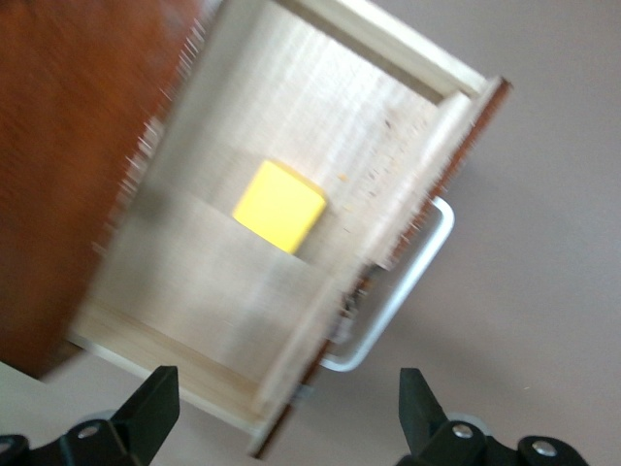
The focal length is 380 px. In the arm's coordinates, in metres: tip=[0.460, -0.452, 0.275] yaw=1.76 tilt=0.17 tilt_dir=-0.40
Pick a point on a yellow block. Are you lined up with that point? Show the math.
Yellow block: at (281, 204)
Spot straight below the gripper: (320, 263)
Offset right in the image ≈ -0.022 m
Offset up in the image ≈ 0.059 m
Image right, in the arm's axes = (cos(yaw), sin(yaw)) = (cos(1.76), sin(1.76)) = (-0.188, 0.982)
Image up, in the arm's axes = (-sin(yaw), cos(yaw)) = (-0.982, -0.188)
Move = offset right × image right + offset up × image up = -0.022 × (-0.188, 0.982) + 0.059 × (-0.982, -0.188) = (-0.054, -0.033) m
Target = tip + move = (0.460, -0.452) + (-0.054, -0.033) = (0.406, -0.485) m
Length of the move = √((-0.054)² + (-0.033)²) = 0.063 m
Lined up (within 0.02 m)? 0.063 ≥ 0.02, so no
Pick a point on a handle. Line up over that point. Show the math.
Handle: at (343, 363)
Spot straight below the gripper: (320, 263)
Offset right in the image ≈ 0.021 m
Offset up in the image ≈ -0.080 m
Image right, in the arm's axes = (cos(yaw), sin(yaw)) = (cos(1.76), sin(1.76)) = (-0.188, 0.982)
Image up, in the arm's axes = (-sin(yaw), cos(yaw)) = (-0.982, -0.188)
Move = offset right × image right + offset up × image up = 0.021 × (-0.188, 0.982) + (-0.080) × (-0.982, -0.188) = (0.075, 0.036) m
Target = tip + move = (0.460, -0.452) + (0.075, 0.036) = (0.535, -0.416) m
Length of the move = √(0.075² + 0.036²) = 0.083 m
Already lined up (within 0.02 m)? 0.083 ≥ 0.02, so no
